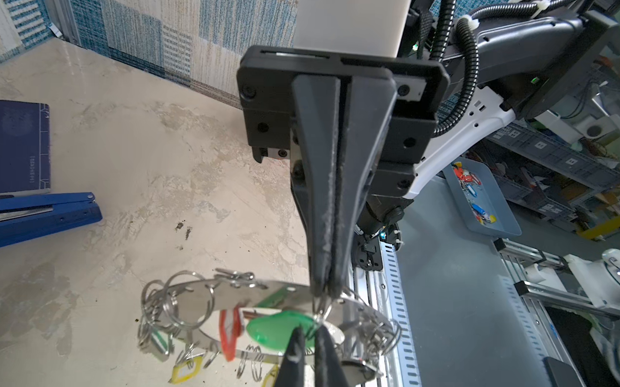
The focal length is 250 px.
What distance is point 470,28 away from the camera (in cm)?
23.0

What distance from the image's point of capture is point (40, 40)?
0.550 meters

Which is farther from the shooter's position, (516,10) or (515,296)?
(515,296)

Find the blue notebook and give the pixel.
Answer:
(6, 141)

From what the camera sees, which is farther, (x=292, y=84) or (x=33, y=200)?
(x=33, y=200)

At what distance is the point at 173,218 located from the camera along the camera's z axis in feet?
1.388

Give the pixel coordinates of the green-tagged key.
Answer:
(275,326)

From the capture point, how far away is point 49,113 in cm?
44.7

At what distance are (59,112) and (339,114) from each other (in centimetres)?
60.1

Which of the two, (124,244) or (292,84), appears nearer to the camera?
(292,84)

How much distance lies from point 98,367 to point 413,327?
486 millimetres

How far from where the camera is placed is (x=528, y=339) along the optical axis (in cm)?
57.6

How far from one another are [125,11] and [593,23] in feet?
2.690

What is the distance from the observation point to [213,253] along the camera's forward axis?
1.365 feet

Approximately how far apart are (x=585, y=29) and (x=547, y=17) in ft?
0.152

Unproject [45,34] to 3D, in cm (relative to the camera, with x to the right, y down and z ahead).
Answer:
(-60.4, -34.1, 56.1)

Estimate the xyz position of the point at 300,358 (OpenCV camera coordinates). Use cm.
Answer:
(-0.3, 4.7, 7.5)

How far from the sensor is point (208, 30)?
1.946 feet

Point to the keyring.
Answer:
(233, 277)

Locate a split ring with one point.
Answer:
(327, 311)

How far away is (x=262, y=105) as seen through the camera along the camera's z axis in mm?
127
